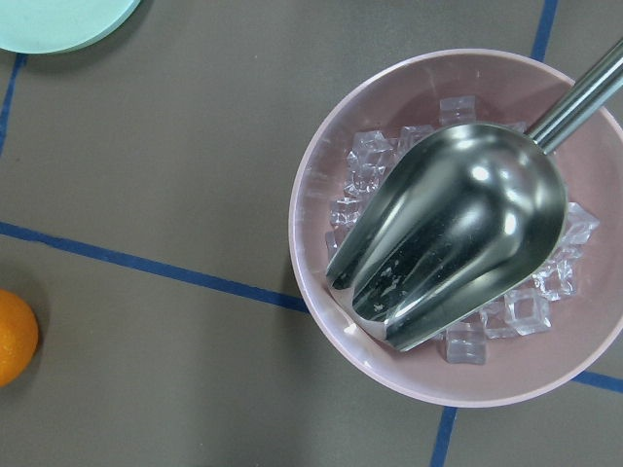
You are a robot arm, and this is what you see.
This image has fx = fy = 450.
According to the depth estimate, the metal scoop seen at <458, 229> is 26 cm from the camera.
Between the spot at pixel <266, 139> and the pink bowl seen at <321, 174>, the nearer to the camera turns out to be the pink bowl seen at <321, 174>.
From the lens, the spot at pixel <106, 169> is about 36 cm away.
